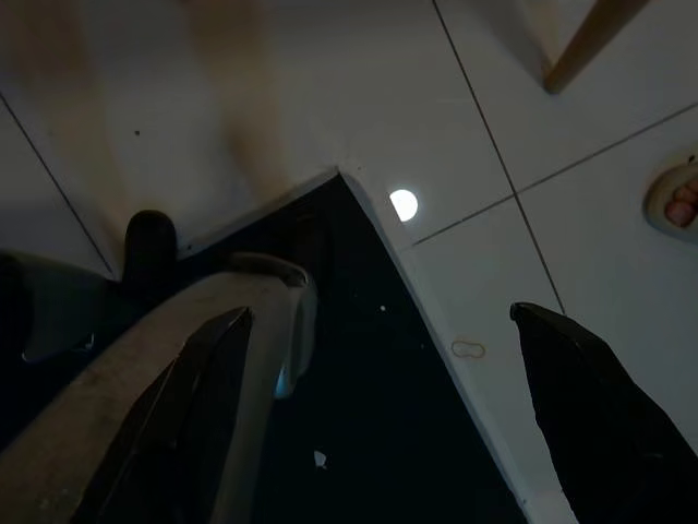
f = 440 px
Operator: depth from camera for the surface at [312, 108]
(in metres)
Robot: Approx. 0.598 metres
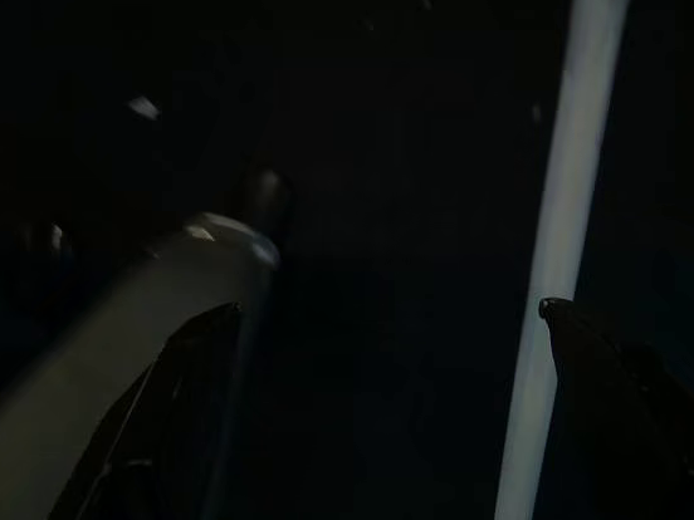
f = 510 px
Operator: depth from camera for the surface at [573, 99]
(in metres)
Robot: Approx. 0.581 metres
